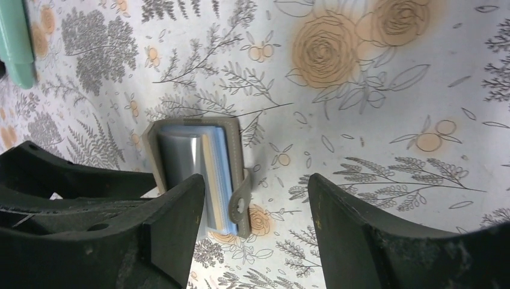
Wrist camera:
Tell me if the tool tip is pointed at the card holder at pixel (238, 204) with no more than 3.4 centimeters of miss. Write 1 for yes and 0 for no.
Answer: 0
